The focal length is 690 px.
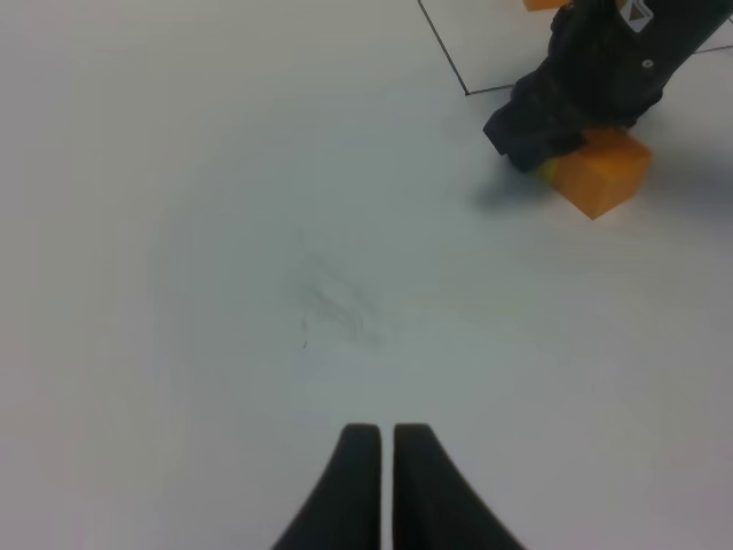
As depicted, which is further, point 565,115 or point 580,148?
point 580,148

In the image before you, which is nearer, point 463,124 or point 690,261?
point 690,261

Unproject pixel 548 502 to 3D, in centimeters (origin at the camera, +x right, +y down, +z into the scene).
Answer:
(8.3, 10.5, 32.0)

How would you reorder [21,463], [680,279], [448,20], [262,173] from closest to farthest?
[21,463]
[680,279]
[262,173]
[448,20]

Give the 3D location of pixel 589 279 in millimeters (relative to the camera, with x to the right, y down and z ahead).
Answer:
(125, 4, 390)

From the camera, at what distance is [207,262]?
0.40 m

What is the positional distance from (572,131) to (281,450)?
0.728ft

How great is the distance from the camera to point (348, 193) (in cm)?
43.2

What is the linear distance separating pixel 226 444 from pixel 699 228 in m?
0.29

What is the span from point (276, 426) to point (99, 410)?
9.0cm

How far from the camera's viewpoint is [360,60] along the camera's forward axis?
0.51 metres

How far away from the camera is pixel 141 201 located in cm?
43.2

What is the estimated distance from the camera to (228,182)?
439 millimetres

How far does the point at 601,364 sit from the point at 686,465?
0.06 m

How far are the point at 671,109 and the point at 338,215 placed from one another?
0.790ft

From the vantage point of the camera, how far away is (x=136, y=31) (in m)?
0.53

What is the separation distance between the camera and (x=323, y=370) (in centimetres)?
36.1

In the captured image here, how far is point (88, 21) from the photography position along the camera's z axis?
54.0 centimetres

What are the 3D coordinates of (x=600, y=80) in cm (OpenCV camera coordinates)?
(11.4, -9.2, 33.9)

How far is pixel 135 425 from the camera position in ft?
1.13

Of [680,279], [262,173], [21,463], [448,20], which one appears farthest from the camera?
[448,20]

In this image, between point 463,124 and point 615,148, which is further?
point 463,124

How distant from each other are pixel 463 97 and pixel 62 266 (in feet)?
0.91
